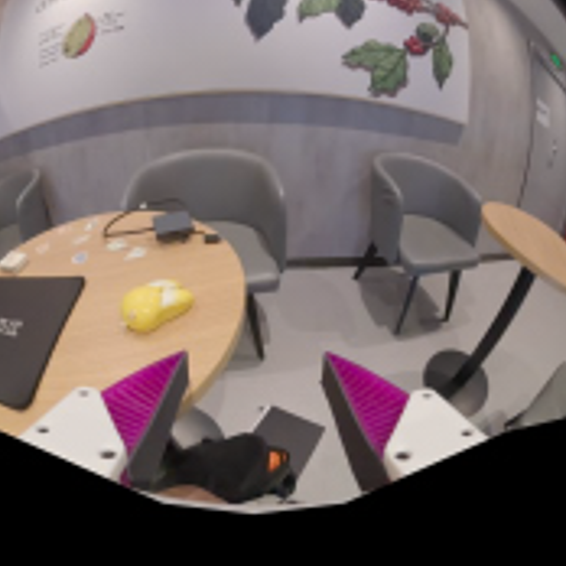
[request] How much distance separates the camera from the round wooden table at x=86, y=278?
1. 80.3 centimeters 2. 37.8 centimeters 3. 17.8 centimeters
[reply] 2
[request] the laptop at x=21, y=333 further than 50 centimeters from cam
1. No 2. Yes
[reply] 1
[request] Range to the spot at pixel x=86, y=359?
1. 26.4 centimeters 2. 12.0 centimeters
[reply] 1
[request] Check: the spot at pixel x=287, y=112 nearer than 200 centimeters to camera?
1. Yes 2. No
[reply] 1
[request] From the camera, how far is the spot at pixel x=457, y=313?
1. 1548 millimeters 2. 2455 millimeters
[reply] 1
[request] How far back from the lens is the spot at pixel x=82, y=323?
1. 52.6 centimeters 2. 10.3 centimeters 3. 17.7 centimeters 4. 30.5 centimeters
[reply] 4
